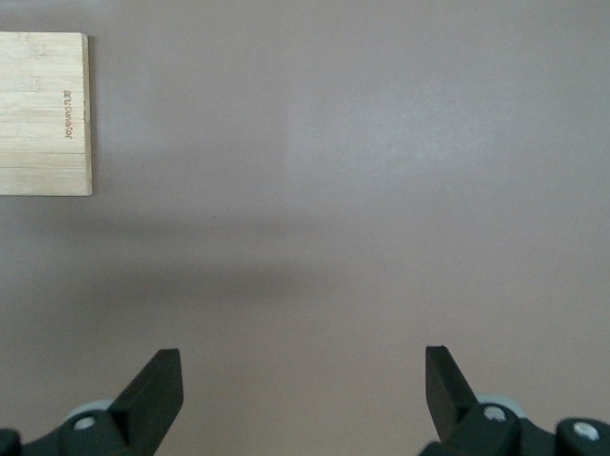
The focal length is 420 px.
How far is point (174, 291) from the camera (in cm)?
63.9
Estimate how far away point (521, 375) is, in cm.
64.4
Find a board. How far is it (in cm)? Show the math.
Location: (38, 71)
Endpoints: (39, 32), (39, 195)
Size in pixels = 195 - 32 = 163 px
Physical size ≈ 23.8 cm
Distance from the camera = focal length * physical size / size in pixels = 420 * 23.8 / 163 = 61.3 cm
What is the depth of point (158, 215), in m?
0.630
